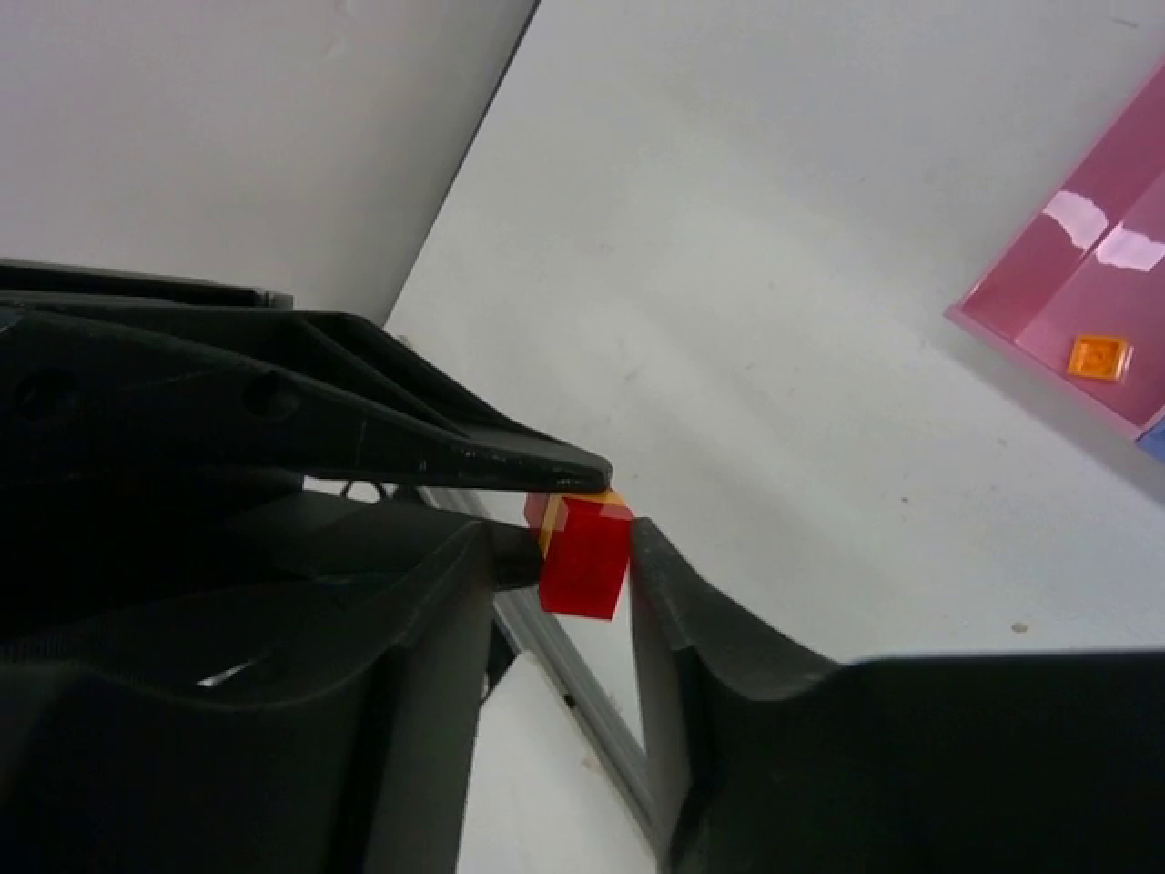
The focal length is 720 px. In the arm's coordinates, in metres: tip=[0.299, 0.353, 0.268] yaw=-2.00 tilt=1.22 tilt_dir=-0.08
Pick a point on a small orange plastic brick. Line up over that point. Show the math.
Small orange plastic brick: pixel (1098, 355)
Going straight down, the gripper lands at: (572, 536)
Gap right in the picture ≈ 0.072 m
Gap up in the picture ≈ 0.077 m
Picture right, in the arm's axes = (cos(yaw), sin(yaw)) = (cos(-2.00), sin(-2.00)) = (-0.416, -0.909)
Picture up, in the arm's axes = (-sin(yaw), cos(yaw)) = (0.909, -0.416)
Move = gap right * picture right + gap up * picture up = 0.072 * (-0.416, -0.909) + 0.077 * (0.909, -0.416) = (0.040, -0.097) m
Goal = tip + move = (0.299, 0.353) + (0.040, -0.097) = (0.339, 0.256) m
Length of the move = sqrt(0.040^2 + (-0.097)^2) = 0.105 m
Already lined up (within 0.02 m)? 0.105 >= 0.02, so no
